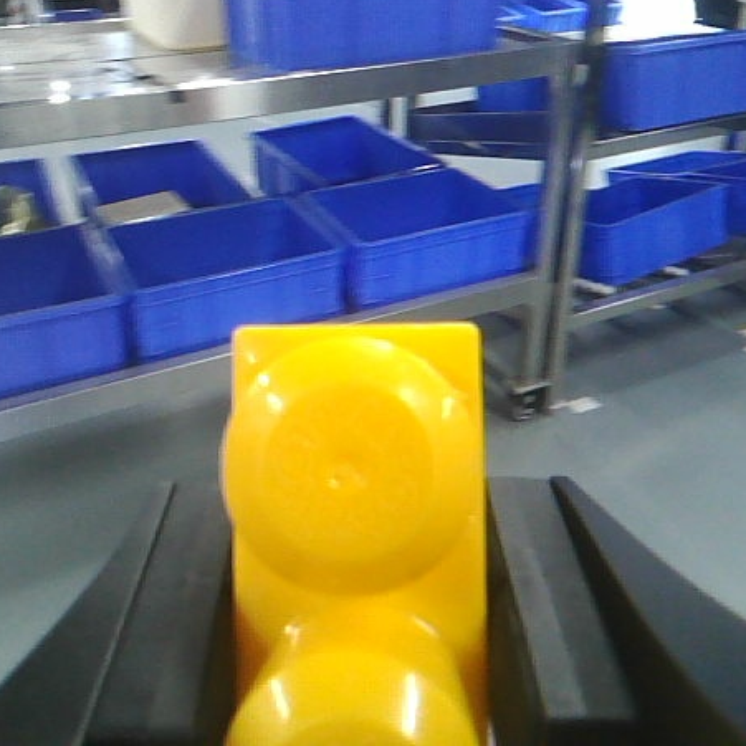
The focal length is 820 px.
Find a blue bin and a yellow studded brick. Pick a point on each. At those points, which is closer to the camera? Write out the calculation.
Blue bin: at (363, 7), depth: about 137.8 cm
Yellow studded brick: at (354, 500), depth: about 8.9 cm
Compare the depths: 8.9 < 137.8
Closer: yellow studded brick
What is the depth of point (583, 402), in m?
2.047
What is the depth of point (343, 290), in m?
1.642
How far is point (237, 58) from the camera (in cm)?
153.0
